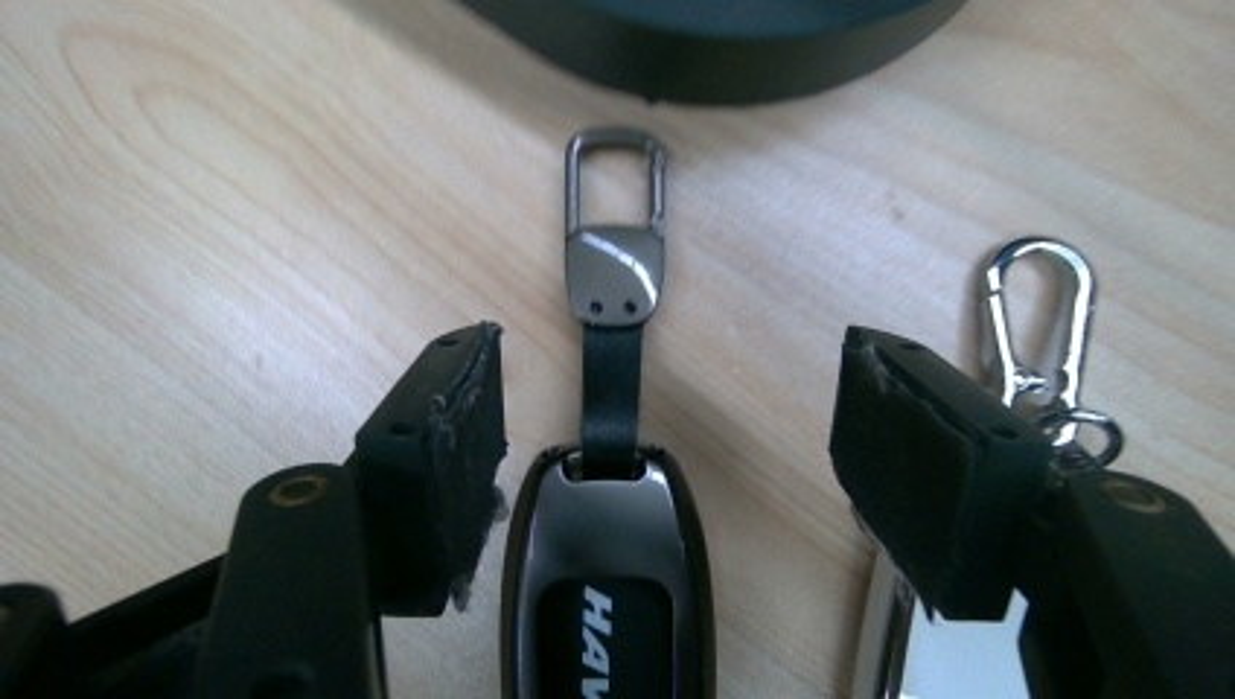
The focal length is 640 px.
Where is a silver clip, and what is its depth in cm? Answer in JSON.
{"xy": [616, 254], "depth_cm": 13.0}
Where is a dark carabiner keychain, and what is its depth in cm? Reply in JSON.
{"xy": [607, 589], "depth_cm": 11.7}
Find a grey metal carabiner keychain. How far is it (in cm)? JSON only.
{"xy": [927, 659], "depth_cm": 12.7}
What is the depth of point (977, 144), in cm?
13.9
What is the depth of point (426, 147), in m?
0.139
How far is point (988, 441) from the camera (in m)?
0.067
